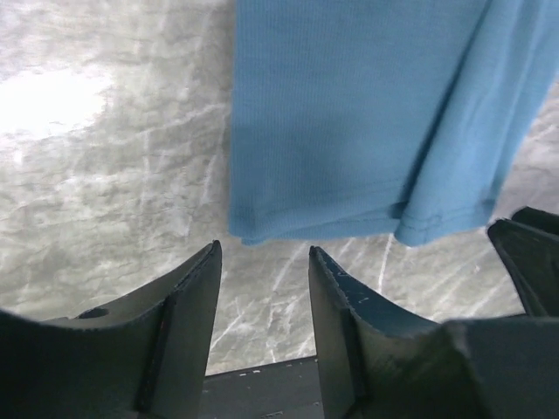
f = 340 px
Operator: Which way is the ribbed cloth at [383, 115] from the gripper, left or right?
Robot: Right
